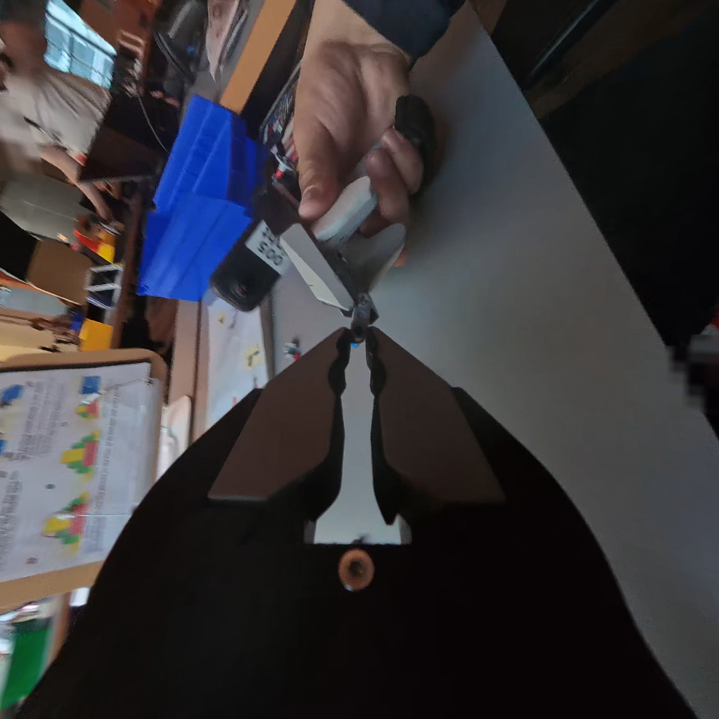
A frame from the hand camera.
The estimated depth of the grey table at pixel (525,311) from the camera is 16.9 cm.
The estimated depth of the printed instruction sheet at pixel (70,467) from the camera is 42.5 cm.
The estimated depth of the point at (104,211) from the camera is 219.8 cm.
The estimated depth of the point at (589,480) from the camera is 13.7 cm.
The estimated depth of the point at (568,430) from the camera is 14.6 cm.
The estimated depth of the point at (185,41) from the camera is 62.5 cm.
